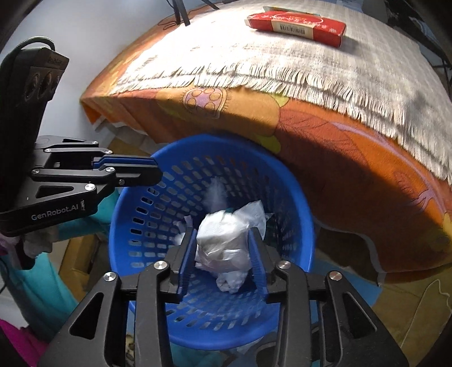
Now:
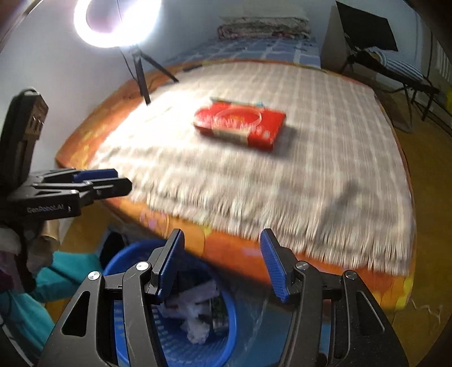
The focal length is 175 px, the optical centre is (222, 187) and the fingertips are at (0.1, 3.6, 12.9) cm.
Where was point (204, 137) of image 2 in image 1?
[262, 32]
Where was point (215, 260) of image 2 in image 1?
[296, 131]
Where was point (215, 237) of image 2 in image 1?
[292, 105]
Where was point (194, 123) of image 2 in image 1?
[250, 19]
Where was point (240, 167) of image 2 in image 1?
[310, 52]
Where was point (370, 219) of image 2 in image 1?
[441, 135]
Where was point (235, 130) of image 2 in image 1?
[298, 23]
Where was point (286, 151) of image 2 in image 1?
[352, 51]
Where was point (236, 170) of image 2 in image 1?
[306, 54]
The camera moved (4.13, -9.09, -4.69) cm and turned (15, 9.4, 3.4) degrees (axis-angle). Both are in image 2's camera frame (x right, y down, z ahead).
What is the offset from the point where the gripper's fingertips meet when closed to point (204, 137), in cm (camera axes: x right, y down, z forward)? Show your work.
Match in image 1: (262, 32)
Lens distortion: too large to triangulate
Estimated depth ≈ 27.6 cm
Right of the camera ≈ -2.9 cm
Down from the camera ≈ -8.2 cm
Offset = (right, down, depth) - fingertips = (-2.9, -8.2, 27.6) - (0.1, 3.6, 12.9) = (-3.0, -11.8, 14.7) cm
Between the fingers? no
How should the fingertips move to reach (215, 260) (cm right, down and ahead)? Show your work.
Match in image 1: (296, 131)
Lens distortion: too large to triangulate
Estimated depth ≈ 17.9 cm
Right of the camera ≈ -0.8 cm
Down from the camera ≈ 8.0 cm
Offset = (right, down, depth) - fingertips = (-0.8, 8.0, 17.9) - (0.1, 3.6, 12.9) = (-0.9, 4.4, 5.0) cm
Between the fingers? no
